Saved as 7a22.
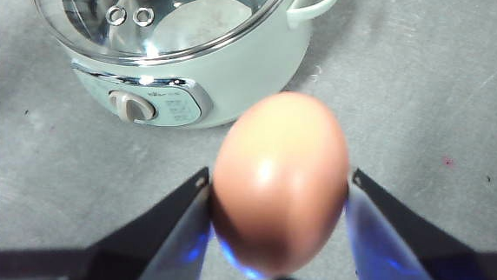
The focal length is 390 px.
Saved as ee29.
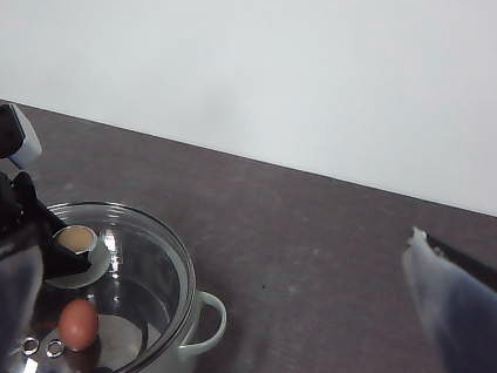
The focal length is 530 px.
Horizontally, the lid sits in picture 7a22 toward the left.
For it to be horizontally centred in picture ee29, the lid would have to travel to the right.
